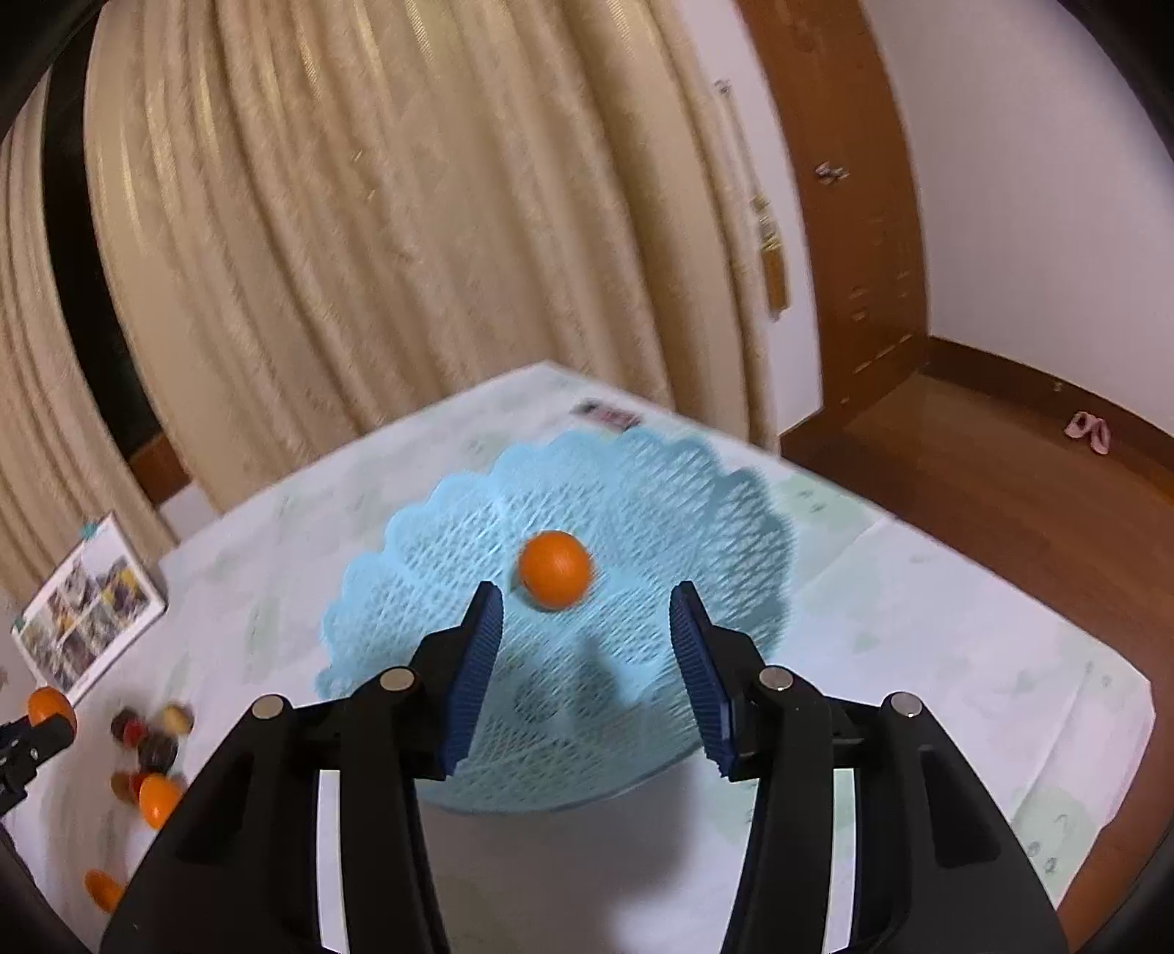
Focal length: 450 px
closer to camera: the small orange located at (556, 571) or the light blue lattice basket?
light blue lattice basket
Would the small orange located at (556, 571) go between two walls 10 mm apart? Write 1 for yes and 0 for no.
0
